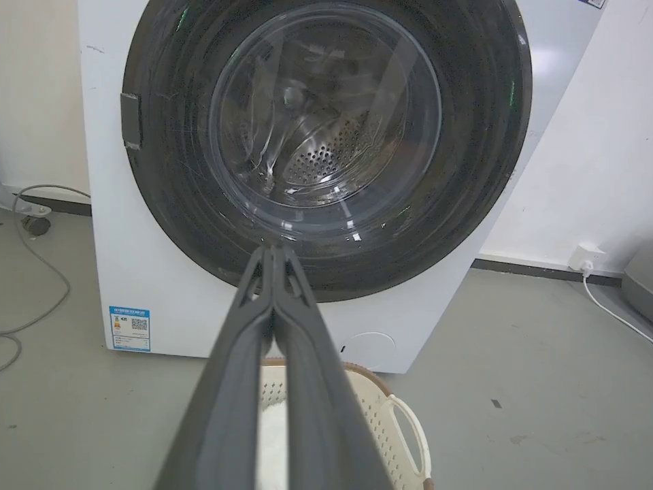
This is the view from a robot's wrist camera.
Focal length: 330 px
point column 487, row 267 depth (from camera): 1.308m.
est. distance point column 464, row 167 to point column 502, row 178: 0.051m.
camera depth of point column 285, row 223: 0.531m.
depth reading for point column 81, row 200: 0.945m.
